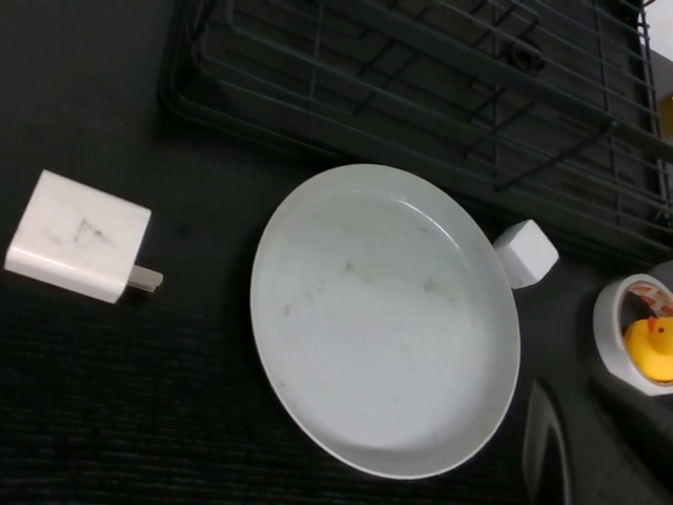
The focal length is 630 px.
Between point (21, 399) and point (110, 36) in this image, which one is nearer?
point (21, 399)

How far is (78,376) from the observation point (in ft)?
1.052

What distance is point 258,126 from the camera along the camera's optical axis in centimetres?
40.9

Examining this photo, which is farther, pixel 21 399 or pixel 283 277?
pixel 283 277

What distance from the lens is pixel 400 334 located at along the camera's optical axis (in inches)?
16.36

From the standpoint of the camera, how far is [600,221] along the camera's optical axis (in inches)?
19.93

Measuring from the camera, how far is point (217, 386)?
1.156 feet

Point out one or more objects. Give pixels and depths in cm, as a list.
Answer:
- yellow duck [641,337]: 48.9 cm

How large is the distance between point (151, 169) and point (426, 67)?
0.787 ft

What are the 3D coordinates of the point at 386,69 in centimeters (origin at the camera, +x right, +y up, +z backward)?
(4.1, 14.4, -47.8)

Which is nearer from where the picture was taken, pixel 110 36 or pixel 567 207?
pixel 110 36

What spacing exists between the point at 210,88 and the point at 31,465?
0.230m

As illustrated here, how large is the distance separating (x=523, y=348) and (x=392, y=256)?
12.1 centimetres

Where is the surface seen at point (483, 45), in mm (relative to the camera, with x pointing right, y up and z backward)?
(129, 185, -548)

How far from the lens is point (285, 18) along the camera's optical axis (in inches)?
17.74

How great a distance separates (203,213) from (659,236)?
39.1 centimetres

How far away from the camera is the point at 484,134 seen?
0.489 meters

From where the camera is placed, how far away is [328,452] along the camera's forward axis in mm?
350
